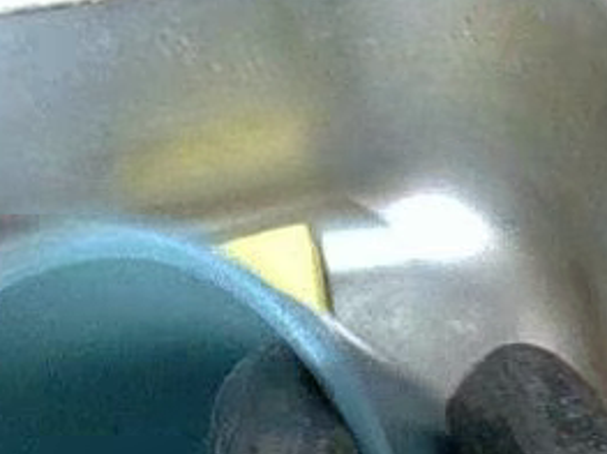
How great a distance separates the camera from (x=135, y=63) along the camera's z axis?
1.056ft

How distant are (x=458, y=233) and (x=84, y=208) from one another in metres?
0.15

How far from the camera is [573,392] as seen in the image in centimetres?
8.1

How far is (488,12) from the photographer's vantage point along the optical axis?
0.936 ft

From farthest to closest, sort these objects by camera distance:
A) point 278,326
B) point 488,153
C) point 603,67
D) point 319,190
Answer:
point 319,190 → point 488,153 → point 603,67 → point 278,326

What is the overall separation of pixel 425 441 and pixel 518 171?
0.26 m

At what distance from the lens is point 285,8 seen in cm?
30.2

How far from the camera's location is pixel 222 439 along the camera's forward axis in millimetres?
79

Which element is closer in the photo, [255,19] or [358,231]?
[255,19]

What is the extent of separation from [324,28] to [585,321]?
133mm

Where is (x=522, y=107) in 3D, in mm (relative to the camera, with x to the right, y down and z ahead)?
(70, -38, 301)

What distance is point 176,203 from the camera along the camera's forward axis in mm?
378

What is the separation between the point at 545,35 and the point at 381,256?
0.13m

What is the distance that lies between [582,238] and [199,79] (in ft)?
0.46

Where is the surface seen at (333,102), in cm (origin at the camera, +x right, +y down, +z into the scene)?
(1.1, -4.4, 33.5)

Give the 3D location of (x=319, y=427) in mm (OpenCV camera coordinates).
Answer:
(1, 17, 77)

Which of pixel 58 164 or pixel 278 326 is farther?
pixel 58 164

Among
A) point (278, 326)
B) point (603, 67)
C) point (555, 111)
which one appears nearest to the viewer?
point (278, 326)

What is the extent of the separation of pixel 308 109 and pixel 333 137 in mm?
16

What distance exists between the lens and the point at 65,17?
1.010ft

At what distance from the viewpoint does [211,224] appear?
385 millimetres

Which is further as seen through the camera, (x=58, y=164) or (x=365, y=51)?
(x=58, y=164)

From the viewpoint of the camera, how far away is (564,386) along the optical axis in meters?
0.08
